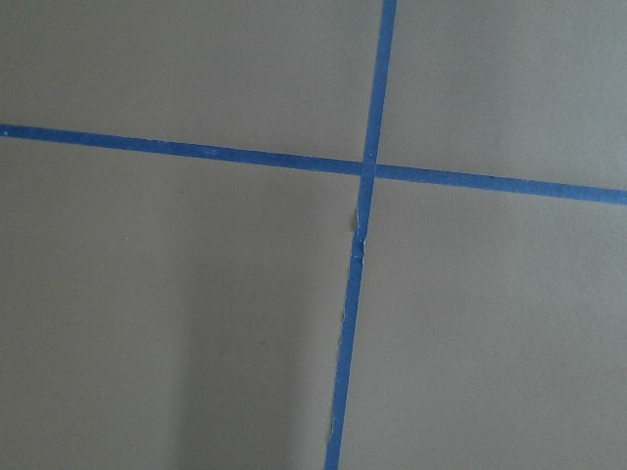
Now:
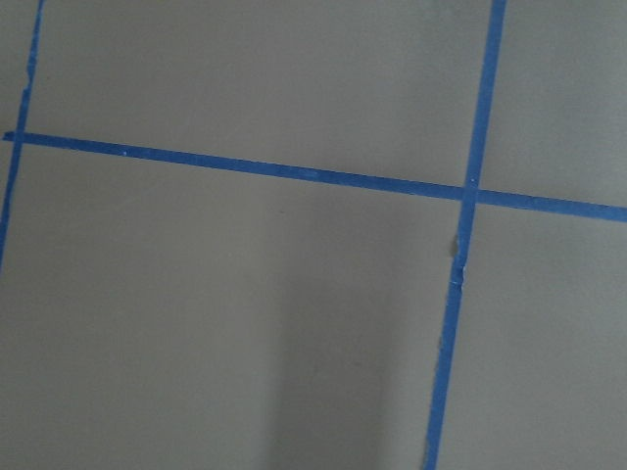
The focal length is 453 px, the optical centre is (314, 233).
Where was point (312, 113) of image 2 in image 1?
[208, 88]
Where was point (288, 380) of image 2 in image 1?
[194, 364]
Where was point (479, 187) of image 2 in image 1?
[377, 162]
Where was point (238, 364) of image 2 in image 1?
[141, 352]
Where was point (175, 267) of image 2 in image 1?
[69, 254]
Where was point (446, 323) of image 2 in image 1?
[349, 297]
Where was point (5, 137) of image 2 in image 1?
out of view
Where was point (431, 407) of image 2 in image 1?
[337, 380]
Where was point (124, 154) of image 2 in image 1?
[5, 134]
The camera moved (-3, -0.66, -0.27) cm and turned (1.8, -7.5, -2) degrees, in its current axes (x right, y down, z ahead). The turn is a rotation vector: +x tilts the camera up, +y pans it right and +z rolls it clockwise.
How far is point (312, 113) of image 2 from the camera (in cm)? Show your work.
Same point in image 1: (208, 88)
Lens distortion: small
Without the rotation = (208, 88) rotated by (-1.8, 7.5, 2) degrees = (274, 104)
Shift in x = 274 − 312 = -38 px
Pixels from centre = 274 − 314 = -40 px
Depth = (focal length × move right − pixels from centre × move ahead) / shift = (453 × (-3) − (-40) × (-0.27)) / (-38) = (-1359 − 10.8) / (-38) = -1369.8 / (-38) = 36.0 cm
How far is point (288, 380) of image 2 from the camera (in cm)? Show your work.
Same point in image 1: (194, 364)
Lens distortion: small
Without the rotation = (194, 364) rotated by (-1.8, 7.5, 2) degrees = (250, 373)
Shift in x = 250 − 288 = -38 px
Pixels from centre = 250 − 314 = -64 px
Depth = (focal length × move right − pixels from centre × move ahead) / shift = (453 × (-3) − (-64) × (-0.27)) / (-38) = (-1359 − 17.28) / (-38) = -1376.28 / (-38) = 36.2 cm
